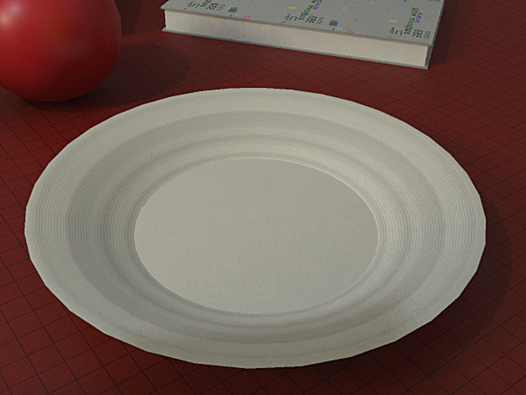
Range to the surface at 190,0?
A. 17.0 in
B. 3.6 in
C. 7.8 in
D. 1.6 in
-> A. 17.0 in
Taking depth into account, what's the distance between the surface at 8,228 and the plate located at 255,228?
A. 3.9 in
B. 8.3 in
-> A. 3.9 in
Give the depth of the plate located at 255,228 relative to the camera.
A. 21.9 in
B. 10.2 in
-> B. 10.2 in
Which is more close to camera, the surface at 267,114 or the surface at 8,228?
A. the surface at 8,228
B. the surface at 267,114
-> A. the surface at 8,228
Guess how far the surface at 445,20 is from the lens.
A. 17.8 in
B. 29.3 in
-> A. 17.8 in
Would the surface at 412,280 be farther from the viewpoint than the surface at 357,25?
A. No
B. Yes
-> A. No
what depth is the surface at 353,206 at
A. 2.3 in
B. 1.1 in
C. 10.7 in
D. 5.0 in
-> C. 10.7 in
Find the real distance, not the image one, between the surface at 353,206 and the surface at 412,280.
A. 2.2 in
B. 4.5 in
C. 9.1 in
-> A. 2.2 in
